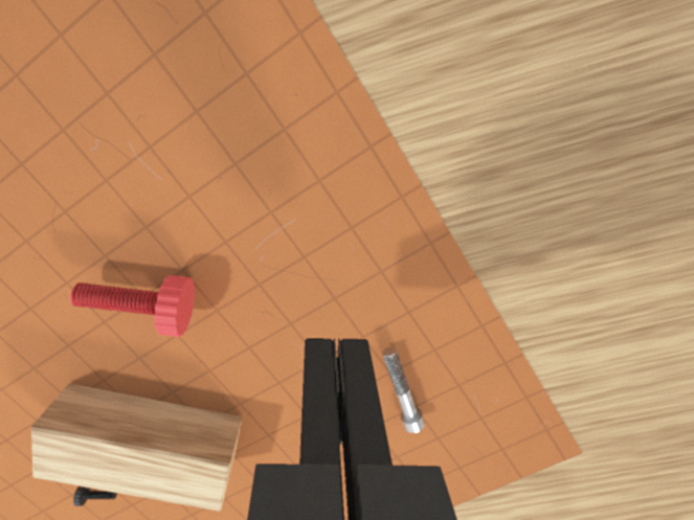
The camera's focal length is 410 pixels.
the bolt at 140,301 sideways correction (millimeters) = left by 91
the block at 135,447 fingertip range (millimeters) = 122
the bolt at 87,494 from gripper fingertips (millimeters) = 210
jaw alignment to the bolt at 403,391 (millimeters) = right by 39; down by 51
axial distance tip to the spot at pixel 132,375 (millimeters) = 54
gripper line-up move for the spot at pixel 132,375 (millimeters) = left by 112; down by 51
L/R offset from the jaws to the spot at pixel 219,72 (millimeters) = left by 49
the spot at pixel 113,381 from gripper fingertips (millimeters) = 146
